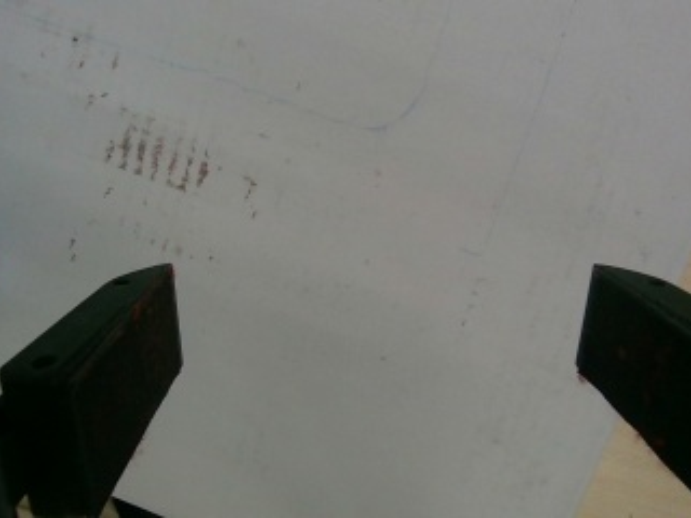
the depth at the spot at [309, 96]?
about 30.2 cm
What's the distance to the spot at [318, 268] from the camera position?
about 30.7 cm
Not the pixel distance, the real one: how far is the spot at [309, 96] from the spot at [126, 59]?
about 12.7 cm
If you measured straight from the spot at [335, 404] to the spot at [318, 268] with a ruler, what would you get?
about 9.1 cm
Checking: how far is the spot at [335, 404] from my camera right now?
about 31.1 cm
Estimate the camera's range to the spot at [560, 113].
about 29.2 cm
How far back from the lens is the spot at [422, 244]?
about 30.2 cm
